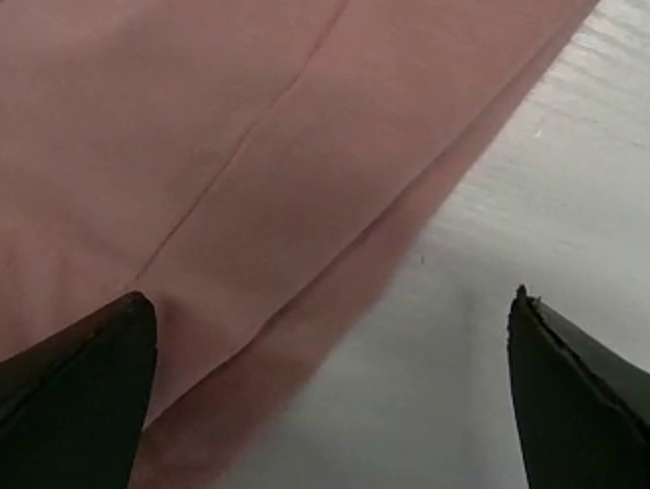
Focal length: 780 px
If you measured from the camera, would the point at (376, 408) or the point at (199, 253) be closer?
point at (199, 253)
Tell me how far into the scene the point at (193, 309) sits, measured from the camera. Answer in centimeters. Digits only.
16.1
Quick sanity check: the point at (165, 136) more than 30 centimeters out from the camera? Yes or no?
no
